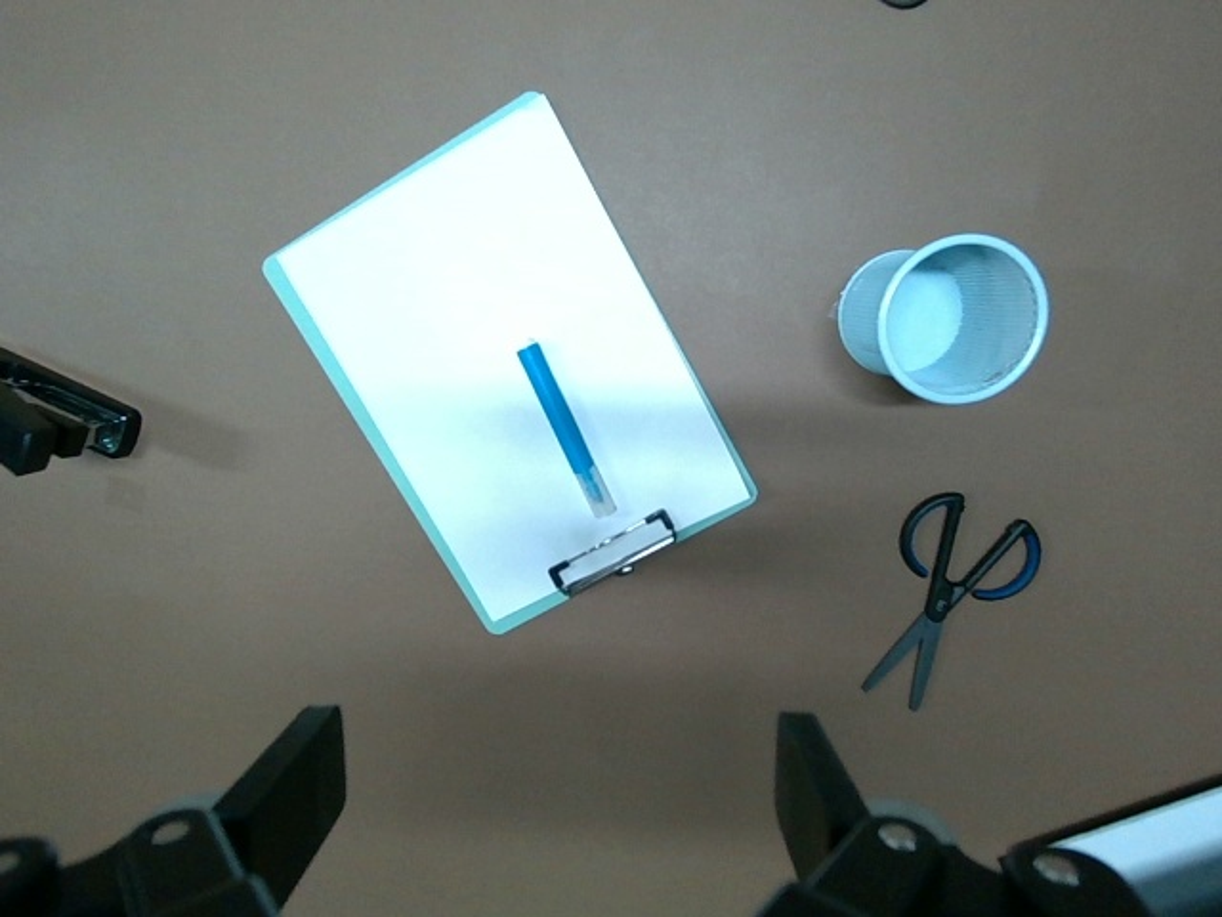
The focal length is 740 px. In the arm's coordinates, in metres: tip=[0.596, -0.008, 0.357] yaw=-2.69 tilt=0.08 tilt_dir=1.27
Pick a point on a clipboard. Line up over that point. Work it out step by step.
Clipboard: pixel (506, 352)
Going straight down, the gripper lands at: (623, 458)
Error right in the picture ≈ -0.079 m
Error up in the picture ≈ 0.074 m
Picture right, in the arm's axes = (cos(yaw), sin(yaw)) = (cos(-2.69), sin(-2.69)) = (-0.900, -0.436)
Picture up, in the arm's axes = (-sin(yaw), cos(yaw)) = (0.436, -0.900)
Move = error right × picture right + error up × picture up = -0.079 × (-0.900, -0.436) + 0.074 × (0.436, -0.900) = (0.103, -0.032) m
New position = tip + move = (0.596, -0.008) + (0.103, -0.032) = (0.699, -0.040) m
Length of the move = √(0.103² + (-0.032)²) = 0.108 m
Lined up already (within 0.02 m)? 0.108 ≥ 0.02, so no
